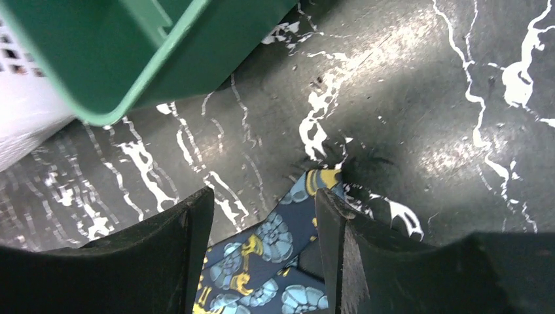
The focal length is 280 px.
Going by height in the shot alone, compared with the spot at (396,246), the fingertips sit higher.
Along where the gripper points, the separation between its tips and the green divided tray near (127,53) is 8.6 cm.
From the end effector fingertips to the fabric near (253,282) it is 9.5 cm.
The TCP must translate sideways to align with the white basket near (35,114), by 15.6 cm left.
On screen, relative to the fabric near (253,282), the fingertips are higher.
